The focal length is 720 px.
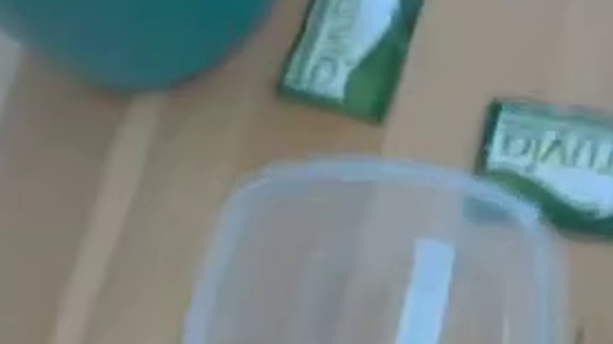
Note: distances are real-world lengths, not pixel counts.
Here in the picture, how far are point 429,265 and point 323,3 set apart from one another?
0.329 ft

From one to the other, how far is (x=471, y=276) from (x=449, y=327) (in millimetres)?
17

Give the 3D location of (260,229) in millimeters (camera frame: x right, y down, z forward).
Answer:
(-14, 19, 240)

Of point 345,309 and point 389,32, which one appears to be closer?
point 345,309

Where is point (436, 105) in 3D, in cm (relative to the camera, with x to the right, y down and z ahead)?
(4.3, -2.2, 23.6)

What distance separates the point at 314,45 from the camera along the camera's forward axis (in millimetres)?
255

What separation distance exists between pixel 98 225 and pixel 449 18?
0.448ft

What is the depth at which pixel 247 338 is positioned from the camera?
22.9 cm

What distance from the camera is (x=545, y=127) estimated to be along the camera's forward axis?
8.68 inches

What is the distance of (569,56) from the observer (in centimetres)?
22.7

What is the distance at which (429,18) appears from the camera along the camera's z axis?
247mm

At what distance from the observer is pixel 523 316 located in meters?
0.204

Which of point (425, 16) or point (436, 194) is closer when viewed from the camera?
point (436, 194)

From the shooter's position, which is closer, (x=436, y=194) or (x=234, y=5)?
(x=436, y=194)

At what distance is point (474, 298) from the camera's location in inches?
8.27

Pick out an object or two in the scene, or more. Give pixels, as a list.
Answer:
- clear tub (360, 336)

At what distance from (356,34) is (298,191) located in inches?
2.27

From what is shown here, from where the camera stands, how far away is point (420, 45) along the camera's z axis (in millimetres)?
245
